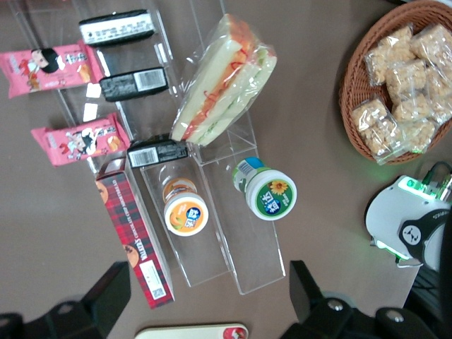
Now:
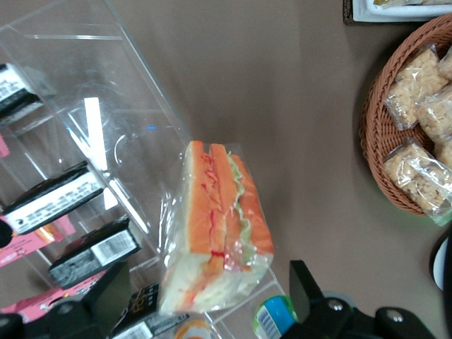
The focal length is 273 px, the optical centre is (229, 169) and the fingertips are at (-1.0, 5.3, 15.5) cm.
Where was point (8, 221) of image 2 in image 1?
[82, 31]
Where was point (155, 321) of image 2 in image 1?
[163, 150]
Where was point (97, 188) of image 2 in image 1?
[150, 28]
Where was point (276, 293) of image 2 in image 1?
[253, 157]
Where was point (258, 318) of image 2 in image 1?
[238, 166]
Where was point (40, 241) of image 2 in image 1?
[79, 78]
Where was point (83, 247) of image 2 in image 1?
[128, 73]
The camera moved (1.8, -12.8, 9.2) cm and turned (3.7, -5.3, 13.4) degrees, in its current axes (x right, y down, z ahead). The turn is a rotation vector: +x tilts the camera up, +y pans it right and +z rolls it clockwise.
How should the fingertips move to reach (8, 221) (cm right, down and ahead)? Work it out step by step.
In image 1: (82, 31)
Lens distortion: small
Without the rotation = (82, 31) rotated by (-3.7, 5.3, -13.4) degrees = (93, 90)
Disparity in y = 90 - 221 = -131 px
Pixels from centre = 90 - 169 = -79 px
Depth = (focal length × move down - pixels from centre × move ahead) / disparity = (273 × (-12.8) - (-79) × 9.2) / (-131) = (-3494.4 - (-726.8)) / (-131) = -2767.6 / (-131) = 21.1 cm
Right of the camera ≈ -17.3 cm
Down from the camera ≈ 4.0 cm
From the fingertips = (right, down, depth) - fingertips = (-17.3, 4.0, 21.1) - (-1.0, 5.3, 15.5) = (-16.3, -1.3, 5.6) cm
Is that point where the fingertips would close? no
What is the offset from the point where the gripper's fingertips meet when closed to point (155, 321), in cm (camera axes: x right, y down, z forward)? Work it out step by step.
In image 1: (163, 150)
Lens distortion: small
Without the rotation = (163, 150) rotated by (-3.7, 5.3, -13.4) degrees = (189, 180)
Disparity in y = 180 - 321 = -141 px
Pixels from centre = 180 - 169 = 11 px
Depth = (focal length × move down - pixels from centre × move ahead) / disparity = (273 × (-12.8) - 11 × 9.2) / (-141) = (-3494.4 - 101.2) / (-141) = -3595.6 / (-141) = 25.5 cm
Right of the camera ≈ -6.9 cm
Down from the camera ≈ 14.4 cm
From the fingertips = (right, down, depth) - fingertips = (-6.9, 14.4, 25.5) - (-1.0, 5.3, 15.5) = (-5.9, 9.1, 10.0) cm
Is that point where the fingertips would close? no
